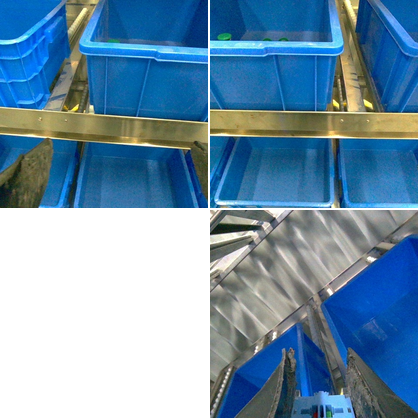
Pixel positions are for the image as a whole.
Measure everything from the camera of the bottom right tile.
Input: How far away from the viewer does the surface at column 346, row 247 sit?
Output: 1.22 meters.
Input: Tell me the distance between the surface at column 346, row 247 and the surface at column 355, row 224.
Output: 0.15 meters.
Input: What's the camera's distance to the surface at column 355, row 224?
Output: 1.16 meters.
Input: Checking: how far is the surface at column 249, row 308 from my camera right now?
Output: 1.36 meters.
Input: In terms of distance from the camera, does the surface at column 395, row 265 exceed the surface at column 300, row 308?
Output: No.
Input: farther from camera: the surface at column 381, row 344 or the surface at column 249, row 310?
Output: The surface at column 249, row 310.
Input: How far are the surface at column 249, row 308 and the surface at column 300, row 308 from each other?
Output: 0.41 meters.
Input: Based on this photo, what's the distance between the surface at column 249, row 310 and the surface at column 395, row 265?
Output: 1.12 meters.
